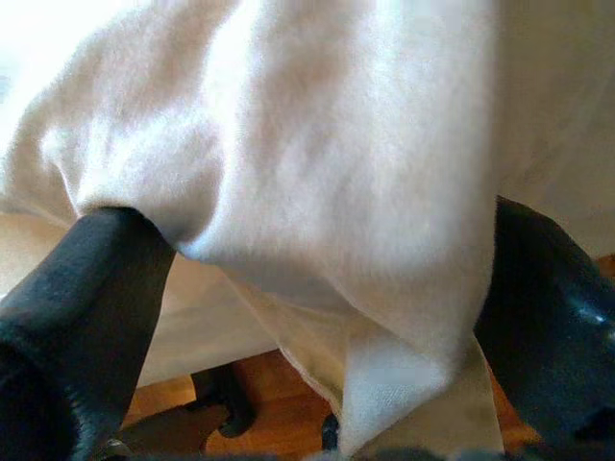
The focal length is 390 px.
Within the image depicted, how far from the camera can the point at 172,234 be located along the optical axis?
0.232 ft

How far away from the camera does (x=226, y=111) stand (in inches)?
2.41

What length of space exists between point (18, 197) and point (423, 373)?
9.8 centimetres

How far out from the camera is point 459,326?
0.207ft

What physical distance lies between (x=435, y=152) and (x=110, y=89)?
0.056 metres

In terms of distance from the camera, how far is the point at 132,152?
0.068 metres

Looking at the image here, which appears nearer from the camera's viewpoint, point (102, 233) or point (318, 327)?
point (102, 233)

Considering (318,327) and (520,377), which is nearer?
(520,377)

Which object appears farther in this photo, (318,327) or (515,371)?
(318,327)

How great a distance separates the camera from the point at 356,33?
0.058 metres

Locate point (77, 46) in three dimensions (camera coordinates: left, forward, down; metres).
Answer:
(0.040, 0.068, -0.032)

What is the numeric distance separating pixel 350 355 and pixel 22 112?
0.082 metres

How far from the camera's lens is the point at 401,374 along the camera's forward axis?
7.2 cm

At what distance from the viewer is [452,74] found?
0.173 feet

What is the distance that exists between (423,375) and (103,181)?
0.227 ft

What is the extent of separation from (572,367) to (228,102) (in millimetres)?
67

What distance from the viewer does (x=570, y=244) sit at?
0.065m

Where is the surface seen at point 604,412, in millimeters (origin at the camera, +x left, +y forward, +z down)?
(-42, 54, 26)

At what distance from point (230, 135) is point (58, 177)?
47 mm

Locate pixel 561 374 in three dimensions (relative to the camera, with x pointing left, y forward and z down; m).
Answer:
(-0.040, 0.060, 0.023)

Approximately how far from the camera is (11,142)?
0.266ft
